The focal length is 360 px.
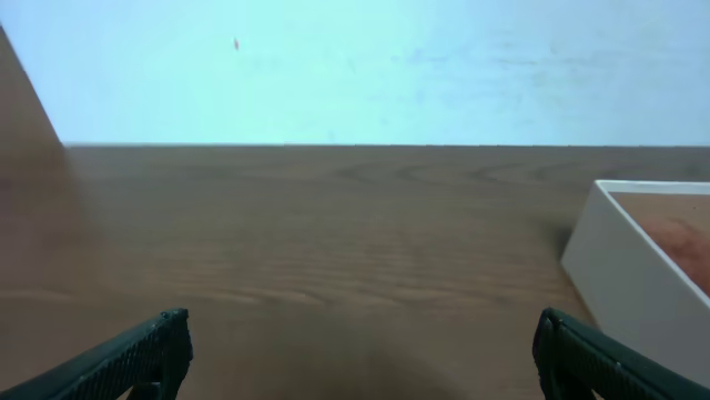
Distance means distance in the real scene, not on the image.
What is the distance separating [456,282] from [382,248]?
89 millimetres

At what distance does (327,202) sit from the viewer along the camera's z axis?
0.48m

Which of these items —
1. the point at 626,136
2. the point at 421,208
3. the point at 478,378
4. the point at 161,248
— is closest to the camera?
the point at 478,378

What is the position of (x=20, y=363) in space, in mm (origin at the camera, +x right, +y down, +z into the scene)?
(-273, 132, 289)

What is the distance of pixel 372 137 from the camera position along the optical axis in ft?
2.05

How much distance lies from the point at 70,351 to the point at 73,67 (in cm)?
48.8

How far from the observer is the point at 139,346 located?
0.254 ft

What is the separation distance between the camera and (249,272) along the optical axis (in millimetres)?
375

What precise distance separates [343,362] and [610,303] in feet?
0.74

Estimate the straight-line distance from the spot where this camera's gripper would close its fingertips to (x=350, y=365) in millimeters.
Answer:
216

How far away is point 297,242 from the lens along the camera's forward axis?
41.4cm

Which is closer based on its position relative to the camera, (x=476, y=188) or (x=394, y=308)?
(x=394, y=308)

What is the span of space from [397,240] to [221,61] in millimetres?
398

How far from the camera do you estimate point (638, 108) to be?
1.926ft

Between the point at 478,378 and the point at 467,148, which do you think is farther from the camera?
the point at 467,148

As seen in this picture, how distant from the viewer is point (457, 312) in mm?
331

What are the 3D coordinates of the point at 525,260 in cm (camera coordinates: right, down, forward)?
(18.1, 6.4, 38.7)

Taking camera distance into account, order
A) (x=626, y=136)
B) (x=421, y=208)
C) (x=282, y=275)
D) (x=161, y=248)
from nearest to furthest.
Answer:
(x=282, y=275)
(x=161, y=248)
(x=421, y=208)
(x=626, y=136)

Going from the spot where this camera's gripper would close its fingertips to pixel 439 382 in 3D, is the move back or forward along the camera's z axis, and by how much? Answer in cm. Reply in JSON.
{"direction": "forward", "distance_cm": 18.0}

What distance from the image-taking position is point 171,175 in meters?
0.55

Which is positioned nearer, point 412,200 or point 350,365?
point 350,365

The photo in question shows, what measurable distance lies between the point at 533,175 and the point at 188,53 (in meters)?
0.56

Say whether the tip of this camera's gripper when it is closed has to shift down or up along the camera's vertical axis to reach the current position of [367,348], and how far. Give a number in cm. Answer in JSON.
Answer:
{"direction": "down", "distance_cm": 8.9}

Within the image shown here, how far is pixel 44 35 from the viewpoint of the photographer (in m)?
0.55

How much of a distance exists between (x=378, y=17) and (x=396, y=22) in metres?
0.03

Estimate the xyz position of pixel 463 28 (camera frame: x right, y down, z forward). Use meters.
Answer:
(0.155, -0.253, 0.526)

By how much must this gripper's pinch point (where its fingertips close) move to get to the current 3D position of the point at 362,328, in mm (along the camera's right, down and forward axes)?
(5, 78, 222)
